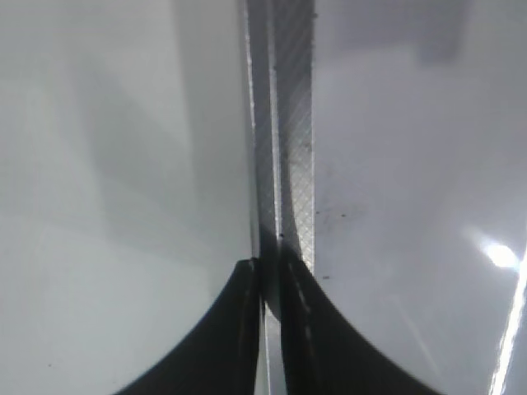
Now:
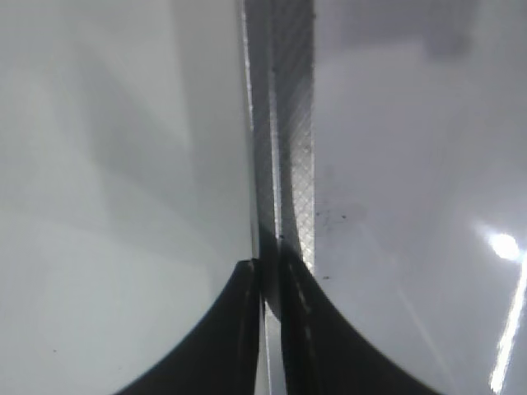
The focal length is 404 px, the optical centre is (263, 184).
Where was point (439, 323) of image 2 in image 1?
[437, 326]
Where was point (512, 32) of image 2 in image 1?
[507, 36]
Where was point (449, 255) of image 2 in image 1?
[446, 257]
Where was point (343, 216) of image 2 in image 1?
[342, 218]
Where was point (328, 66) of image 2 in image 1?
[327, 68]
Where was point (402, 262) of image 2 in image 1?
[400, 264]
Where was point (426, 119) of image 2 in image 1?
[424, 121]
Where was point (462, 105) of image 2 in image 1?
[458, 108]
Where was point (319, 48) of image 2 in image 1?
[318, 50]
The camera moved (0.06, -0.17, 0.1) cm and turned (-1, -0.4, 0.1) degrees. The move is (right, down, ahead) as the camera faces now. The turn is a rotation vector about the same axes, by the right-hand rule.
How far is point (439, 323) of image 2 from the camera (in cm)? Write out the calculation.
Same point in image 1: (437, 326)
Lens distortion: small
Corrected for the turn = (437, 326) rotated by (1, 0.4, -0.1) degrees = (440, 318)
Shift in y = 318 - 323 = -5 px, too small to triangulate
Depth by eye ≈ 15.7 cm
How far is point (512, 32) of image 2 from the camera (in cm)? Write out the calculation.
Same point in image 1: (507, 36)
Lens distortion: small
Corrected for the turn = (507, 36) rotated by (1, 0.4, -0.1) degrees = (512, 27)
Shift in y = 27 - 32 = -5 px, too small to triangulate
Depth by eye ≈ 11.0 cm
